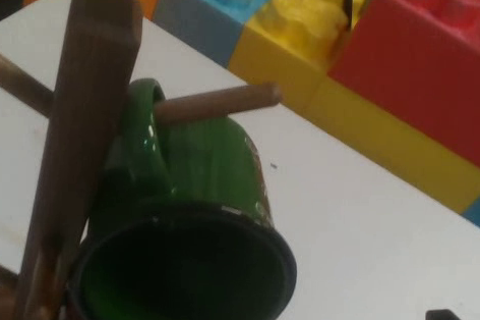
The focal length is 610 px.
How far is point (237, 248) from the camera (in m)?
0.279
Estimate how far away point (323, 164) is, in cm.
66.9
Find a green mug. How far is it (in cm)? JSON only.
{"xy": [184, 259], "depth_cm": 29.9}
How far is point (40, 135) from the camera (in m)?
0.578
